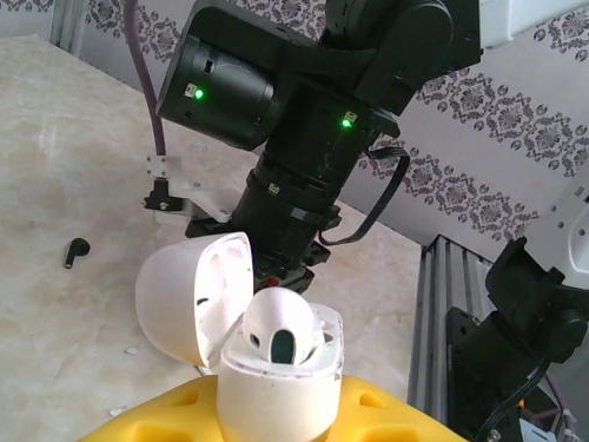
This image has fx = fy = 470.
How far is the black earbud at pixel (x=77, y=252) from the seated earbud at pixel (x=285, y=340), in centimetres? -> 35.4 cm
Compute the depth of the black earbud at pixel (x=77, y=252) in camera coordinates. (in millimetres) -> 377 mm
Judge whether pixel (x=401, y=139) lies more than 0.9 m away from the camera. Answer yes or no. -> no
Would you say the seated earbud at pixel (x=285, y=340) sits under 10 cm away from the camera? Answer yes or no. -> yes
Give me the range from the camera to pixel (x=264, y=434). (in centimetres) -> 6.7 cm
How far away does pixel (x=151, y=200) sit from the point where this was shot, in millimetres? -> 334 mm
